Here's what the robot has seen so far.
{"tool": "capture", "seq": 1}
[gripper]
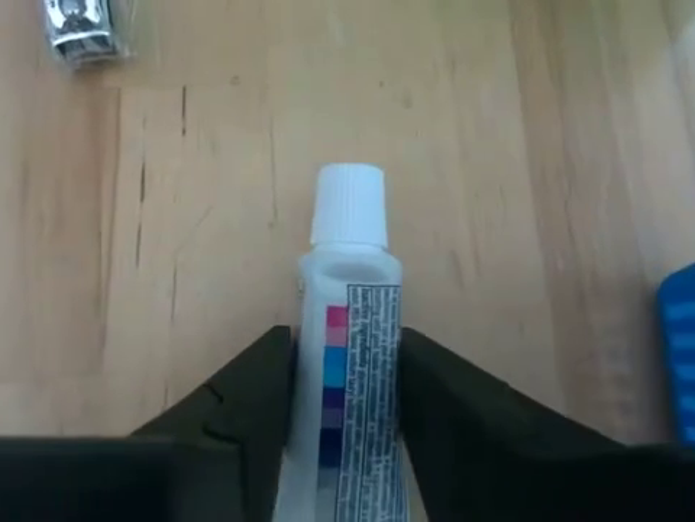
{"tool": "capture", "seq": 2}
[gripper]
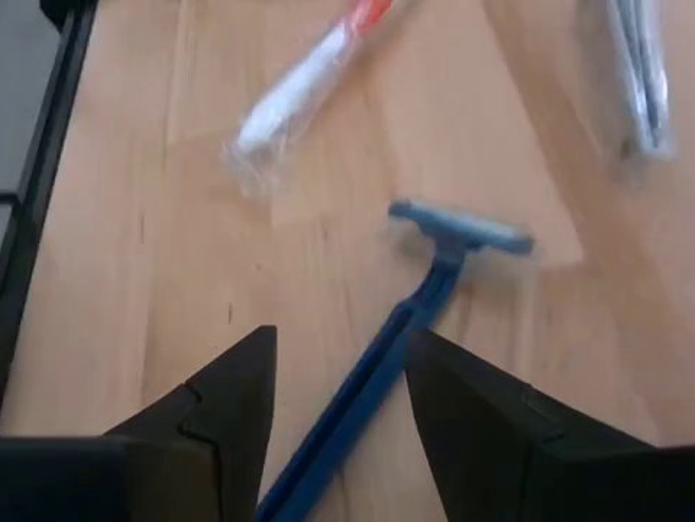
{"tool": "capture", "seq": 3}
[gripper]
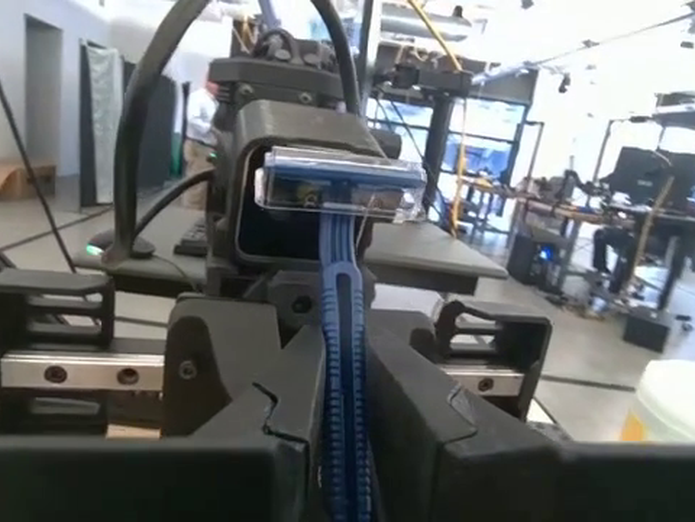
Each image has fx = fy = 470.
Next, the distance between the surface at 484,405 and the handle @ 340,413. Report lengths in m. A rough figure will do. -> 0.03 meters
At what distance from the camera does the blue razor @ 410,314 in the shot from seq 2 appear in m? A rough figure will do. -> 0.14 meters
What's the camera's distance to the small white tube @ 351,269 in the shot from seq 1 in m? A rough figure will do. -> 0.10 meters
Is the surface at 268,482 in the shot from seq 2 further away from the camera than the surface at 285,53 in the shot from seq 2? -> no
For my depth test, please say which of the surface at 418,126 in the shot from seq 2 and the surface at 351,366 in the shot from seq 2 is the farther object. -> the surface at 418,126 in the shot from seq 2
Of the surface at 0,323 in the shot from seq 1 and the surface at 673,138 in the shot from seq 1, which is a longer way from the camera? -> the surface at 673,138 in the shot from seq 1
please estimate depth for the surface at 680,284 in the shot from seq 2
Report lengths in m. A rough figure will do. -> 0.13 meters
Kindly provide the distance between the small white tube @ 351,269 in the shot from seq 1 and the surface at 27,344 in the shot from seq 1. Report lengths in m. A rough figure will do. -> 0.08 meters
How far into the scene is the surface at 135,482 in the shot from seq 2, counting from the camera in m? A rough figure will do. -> 0.04 meters
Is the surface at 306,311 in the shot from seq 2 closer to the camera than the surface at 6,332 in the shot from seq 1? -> no
